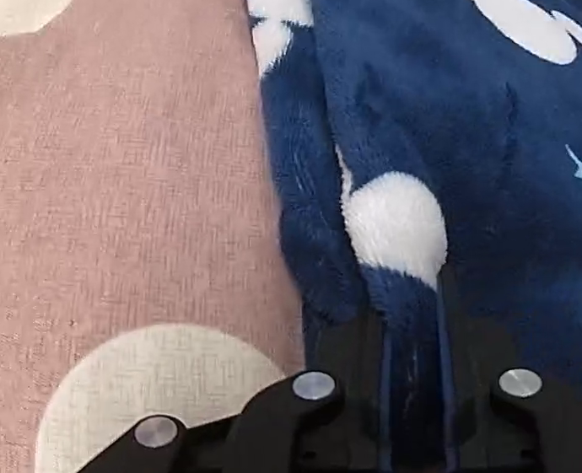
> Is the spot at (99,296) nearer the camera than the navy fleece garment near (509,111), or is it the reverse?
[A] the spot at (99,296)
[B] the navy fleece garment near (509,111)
[A] the spot at (99,296)
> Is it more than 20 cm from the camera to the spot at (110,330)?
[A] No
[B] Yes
[A] No
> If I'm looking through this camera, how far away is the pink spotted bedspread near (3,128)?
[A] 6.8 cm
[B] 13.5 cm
[B] 13.5 cm
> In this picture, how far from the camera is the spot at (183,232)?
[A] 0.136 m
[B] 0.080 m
[A] 0.136 m
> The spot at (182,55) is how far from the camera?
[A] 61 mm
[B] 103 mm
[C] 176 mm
[C] 176 mm
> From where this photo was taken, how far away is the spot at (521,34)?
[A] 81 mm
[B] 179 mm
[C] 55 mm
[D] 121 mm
[B] 179 mm
